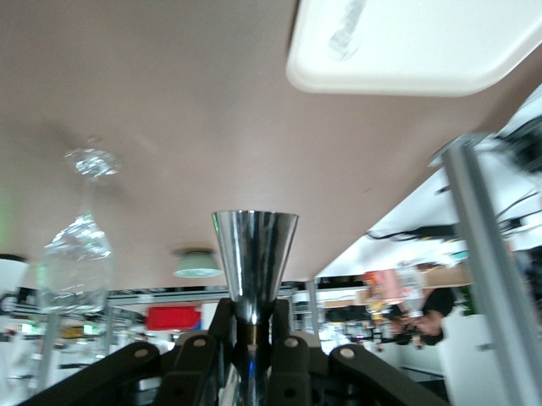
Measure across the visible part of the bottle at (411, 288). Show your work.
Physical size ≈ 9.1 cm
Edges: (401, 291), (422, 287)
Apparent size = √((422 - 401)² + (291 - 287)²) = 21 px
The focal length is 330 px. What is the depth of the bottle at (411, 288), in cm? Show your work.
Distance = focal length · physical size / apparent size = 330 · 9.1 / 21 = 143.0 cm
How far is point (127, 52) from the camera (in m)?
0.281
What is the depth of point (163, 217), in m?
0.667
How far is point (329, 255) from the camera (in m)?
1.116
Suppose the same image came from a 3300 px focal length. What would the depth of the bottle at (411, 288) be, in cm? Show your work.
Distance = focal length · physical size / apparent size = 3300 · 9.1 / 21 = 1430.0 cm
